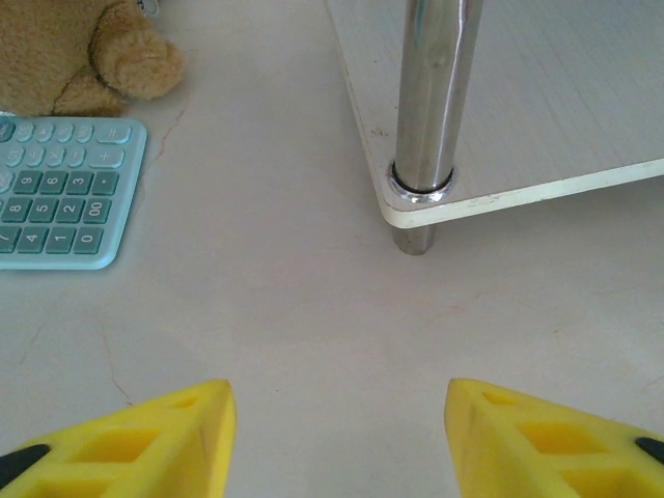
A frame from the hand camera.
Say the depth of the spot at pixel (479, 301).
9 in
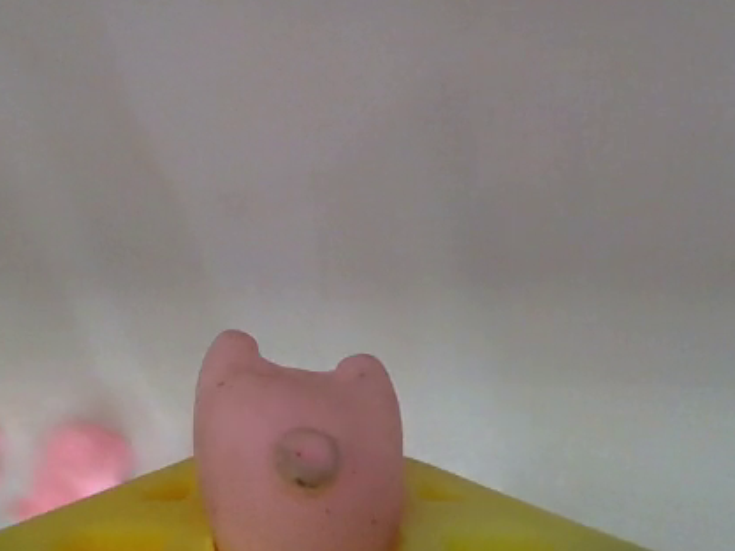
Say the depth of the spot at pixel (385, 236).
9 in
